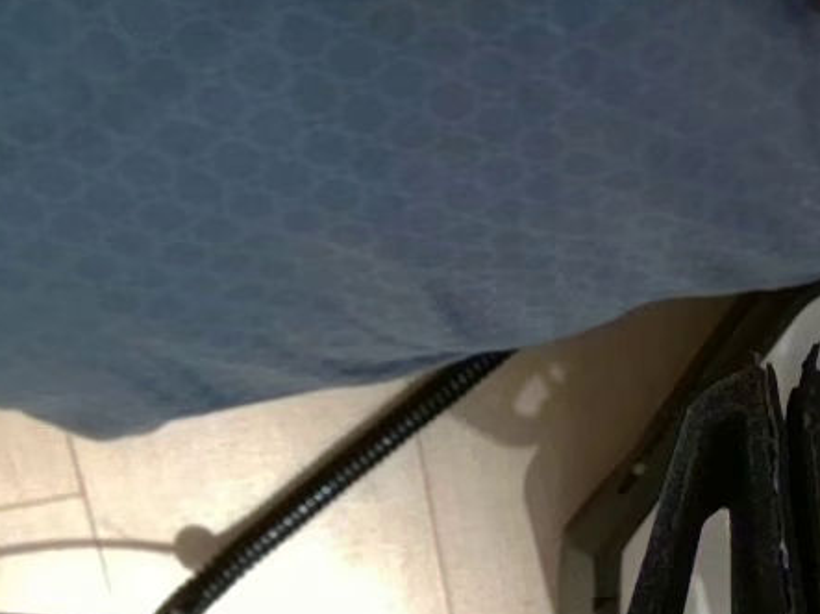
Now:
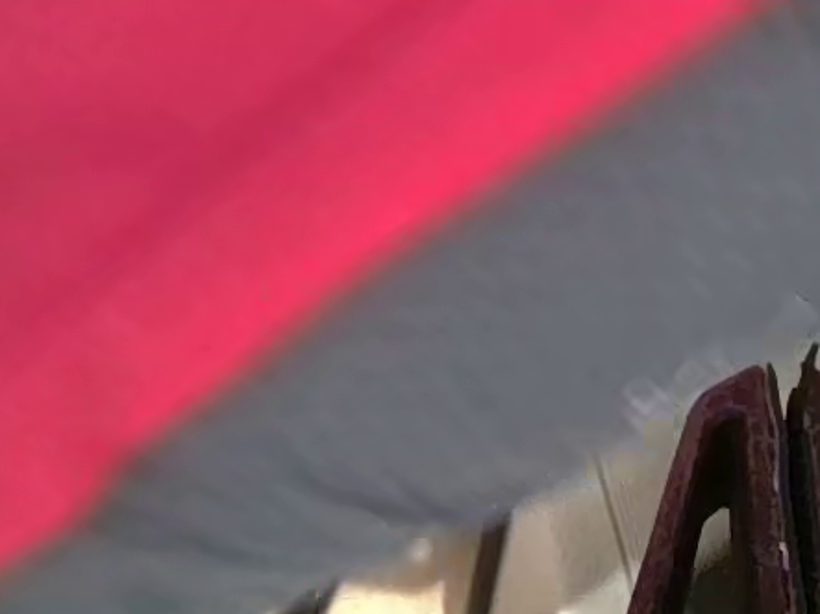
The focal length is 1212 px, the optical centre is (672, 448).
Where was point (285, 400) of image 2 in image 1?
out of view
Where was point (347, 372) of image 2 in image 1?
out of view
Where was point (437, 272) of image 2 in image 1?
out of view
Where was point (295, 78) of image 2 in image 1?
out of view
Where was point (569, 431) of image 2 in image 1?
out of view
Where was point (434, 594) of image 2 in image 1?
[525, 451]
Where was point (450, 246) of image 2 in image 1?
out of view
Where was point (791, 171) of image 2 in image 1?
out of view
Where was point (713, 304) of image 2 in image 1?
out of view
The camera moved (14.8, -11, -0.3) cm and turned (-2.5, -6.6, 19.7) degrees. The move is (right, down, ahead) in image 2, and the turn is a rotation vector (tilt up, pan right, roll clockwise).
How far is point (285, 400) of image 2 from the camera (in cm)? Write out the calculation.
In image 1: out of view, so can't triangulate
Depth ~ 18.7 cm
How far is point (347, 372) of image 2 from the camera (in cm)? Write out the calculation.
In image 1: out of view, so can't triangulate
Depth ~ 18.9 cm
